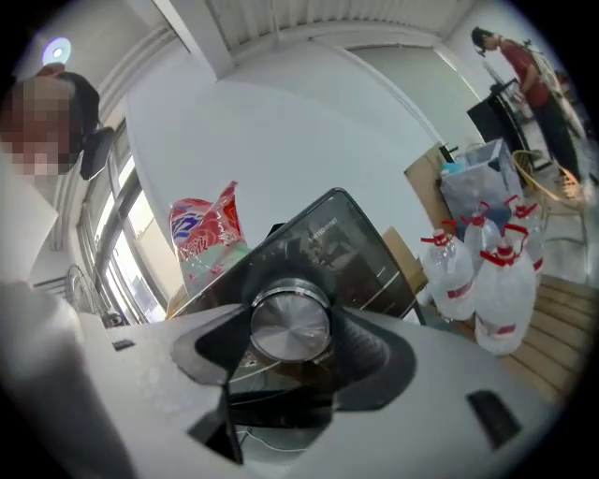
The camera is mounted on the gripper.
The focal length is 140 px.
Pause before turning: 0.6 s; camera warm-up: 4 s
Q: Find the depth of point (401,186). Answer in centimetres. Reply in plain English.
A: It's 81.5 centimetres away.
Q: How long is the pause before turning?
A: 0.6 s
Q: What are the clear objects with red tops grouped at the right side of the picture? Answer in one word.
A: Bottles
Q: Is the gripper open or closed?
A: The gripper is open, with its jaws apart.
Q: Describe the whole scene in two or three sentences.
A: A fisheye view shows a gripper around a round silver knob, with a dark glossy panel behind it. A red plastic package stands behind the panel, and several large clear bottles with red tops are on the right. The room has white walls and windows on the left, with one person at the left edge and another standing at the upper right.
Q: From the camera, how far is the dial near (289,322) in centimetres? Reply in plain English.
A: Close to 10.2 centimetres.
